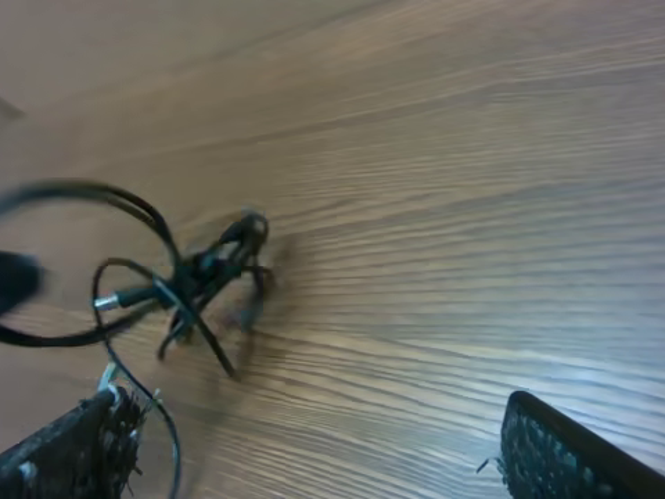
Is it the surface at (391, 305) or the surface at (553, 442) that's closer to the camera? The surface at (553, 442).
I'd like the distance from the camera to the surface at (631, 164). 30.0cm.
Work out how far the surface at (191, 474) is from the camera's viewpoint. 34.9cm.
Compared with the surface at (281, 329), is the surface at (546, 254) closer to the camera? Yes.
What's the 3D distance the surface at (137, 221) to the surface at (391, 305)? 34.9cm.
